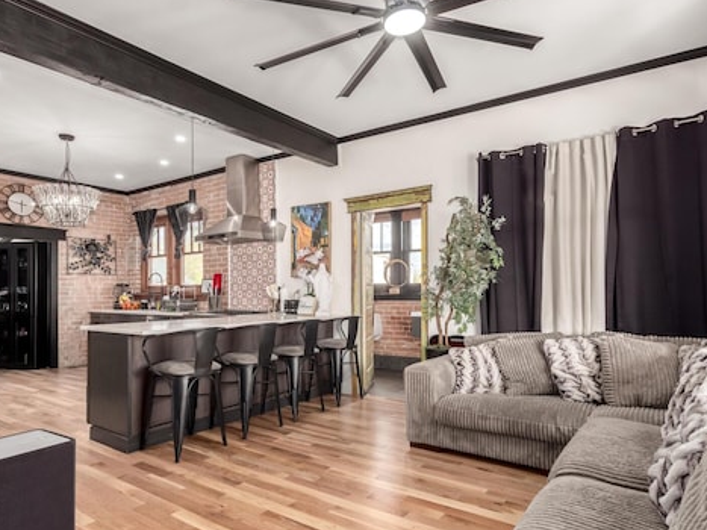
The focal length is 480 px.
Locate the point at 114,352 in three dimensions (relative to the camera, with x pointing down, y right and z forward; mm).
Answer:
(679, -1858, 3673)

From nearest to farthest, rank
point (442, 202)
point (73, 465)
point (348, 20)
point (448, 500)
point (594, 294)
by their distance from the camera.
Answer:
1. point (73, 465)
2. point (448, 500)
3. point (348, 20)
4. point (594, 294)
5. point (442, 202)

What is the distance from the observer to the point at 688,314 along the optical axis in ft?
11.5

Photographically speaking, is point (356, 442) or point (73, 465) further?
point (356, 442)

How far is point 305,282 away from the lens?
5864 millimetres

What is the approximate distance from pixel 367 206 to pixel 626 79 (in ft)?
8.75

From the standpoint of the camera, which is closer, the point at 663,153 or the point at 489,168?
the point at 663,153

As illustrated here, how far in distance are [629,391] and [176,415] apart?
10.0ft

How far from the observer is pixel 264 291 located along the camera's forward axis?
6361mm

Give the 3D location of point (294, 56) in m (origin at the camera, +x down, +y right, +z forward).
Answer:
(-1.30, -0.37, 3.03)

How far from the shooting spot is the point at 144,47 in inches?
137

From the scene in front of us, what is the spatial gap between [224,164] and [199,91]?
107 inches

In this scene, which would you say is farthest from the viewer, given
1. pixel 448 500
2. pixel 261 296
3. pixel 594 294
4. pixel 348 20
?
pixel 261 296

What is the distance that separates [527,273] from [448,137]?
5.26 feet

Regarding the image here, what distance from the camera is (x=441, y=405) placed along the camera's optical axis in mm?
3323

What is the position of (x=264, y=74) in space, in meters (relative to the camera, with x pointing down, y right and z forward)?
(-1.56, -0.74, 3.97)

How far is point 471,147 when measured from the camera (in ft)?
15.4

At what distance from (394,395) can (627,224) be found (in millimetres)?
2878

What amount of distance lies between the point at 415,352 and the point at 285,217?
2.60 metres

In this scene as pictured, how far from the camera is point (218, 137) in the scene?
555 centimetres

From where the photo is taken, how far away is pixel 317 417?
442cm

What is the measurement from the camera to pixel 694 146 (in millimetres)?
3521

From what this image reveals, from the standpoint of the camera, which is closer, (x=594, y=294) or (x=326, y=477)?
(x=326, y=477)
